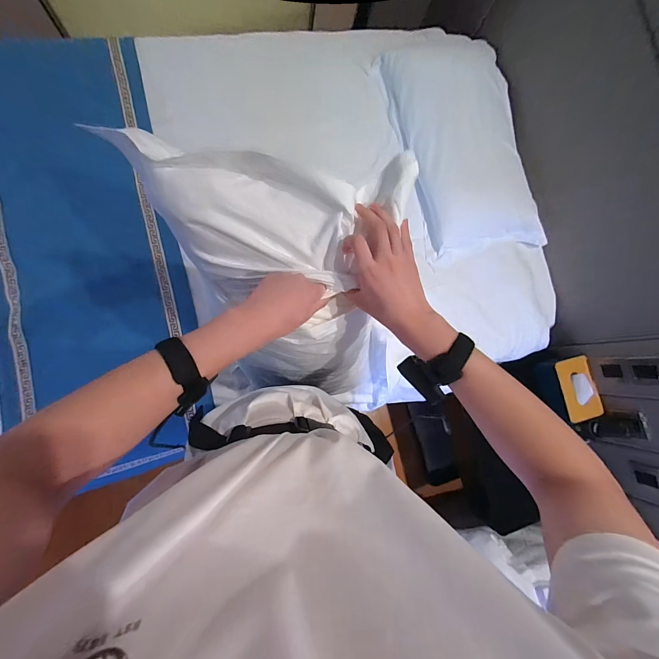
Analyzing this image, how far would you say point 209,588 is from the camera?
18.9cm

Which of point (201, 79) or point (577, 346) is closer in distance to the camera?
point (201, 79)

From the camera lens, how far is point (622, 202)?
37.58 inches

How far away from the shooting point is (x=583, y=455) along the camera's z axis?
0.318 meters

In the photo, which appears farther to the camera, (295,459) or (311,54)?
(311,54)

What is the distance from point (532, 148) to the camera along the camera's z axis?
1.225 meters

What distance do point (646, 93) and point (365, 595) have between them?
1.316m

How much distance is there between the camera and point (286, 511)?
0.844ft

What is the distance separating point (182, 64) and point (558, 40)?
4.005 feet

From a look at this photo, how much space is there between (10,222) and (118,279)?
29.0 cm

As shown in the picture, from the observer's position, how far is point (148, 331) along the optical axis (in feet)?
2.836

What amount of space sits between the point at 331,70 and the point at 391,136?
32.0 centimetres

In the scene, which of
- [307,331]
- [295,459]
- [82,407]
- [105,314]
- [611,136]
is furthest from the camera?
[611,136]

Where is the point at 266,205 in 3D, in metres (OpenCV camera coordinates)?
(-0.080, -0.158, 0.399)

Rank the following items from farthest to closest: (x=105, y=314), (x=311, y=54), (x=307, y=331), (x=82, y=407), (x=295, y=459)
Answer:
(x=311, y=54) → (x=105, y=314) → (x=307, y=331) → (x=295, y=459) → (x=82, y=407)

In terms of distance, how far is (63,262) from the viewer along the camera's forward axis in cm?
80.6

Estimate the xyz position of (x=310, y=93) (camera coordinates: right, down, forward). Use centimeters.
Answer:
(-6.5, -82.1, 109.0)

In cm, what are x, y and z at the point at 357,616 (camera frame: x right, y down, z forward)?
(1.7, 17.3, 18.8)

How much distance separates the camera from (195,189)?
0.388 meters

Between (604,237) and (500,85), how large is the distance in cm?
60.8

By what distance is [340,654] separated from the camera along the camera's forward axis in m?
0.169

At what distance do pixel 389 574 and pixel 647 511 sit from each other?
1336 millimetres

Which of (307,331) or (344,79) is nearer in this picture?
(307,331)
